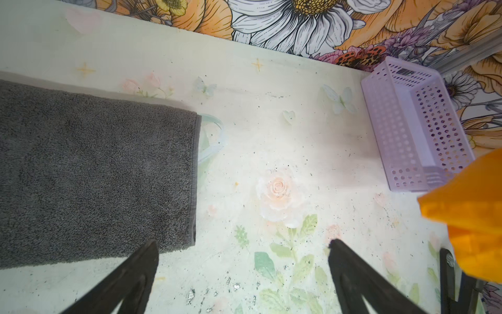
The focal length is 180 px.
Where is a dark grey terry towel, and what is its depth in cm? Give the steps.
Pixel: (98, 165)
Edges: (100, 97), (100, 257)
Span in the image = 257 - 97 = 160 px
Actual span ≈ 20.0 cm
Distance = focal length · actual span / span in the image = 180 · 20.0 / 160 = 22.5 cm
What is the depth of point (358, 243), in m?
0.38
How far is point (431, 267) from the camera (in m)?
0.43
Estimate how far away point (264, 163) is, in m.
0.35
